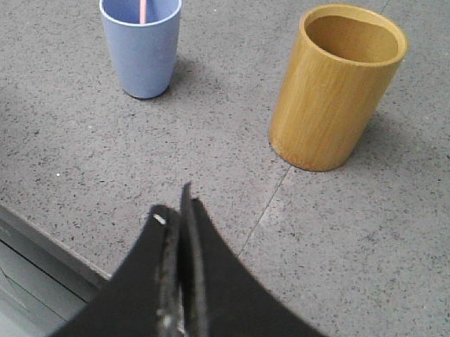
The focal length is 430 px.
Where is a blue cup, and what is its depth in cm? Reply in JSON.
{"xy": [142, 48], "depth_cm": 40.2}
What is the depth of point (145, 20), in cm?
44.0
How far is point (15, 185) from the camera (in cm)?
38.9
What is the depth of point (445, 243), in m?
0.356
